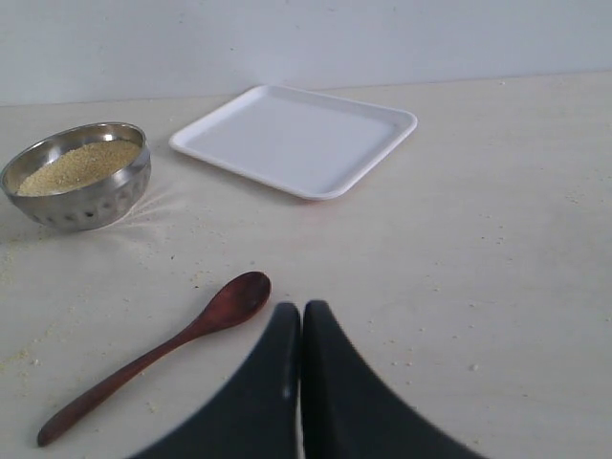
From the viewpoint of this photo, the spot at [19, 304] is 40.1 centimetres away.
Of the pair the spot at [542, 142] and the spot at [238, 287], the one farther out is the spot at [542, 142].
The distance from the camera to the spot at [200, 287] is 38.8 centimetres.
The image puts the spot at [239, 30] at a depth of 63.7 centimetres.
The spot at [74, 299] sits 39.6 centimetres from the camera.
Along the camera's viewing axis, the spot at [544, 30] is 57.4 centimetres out.
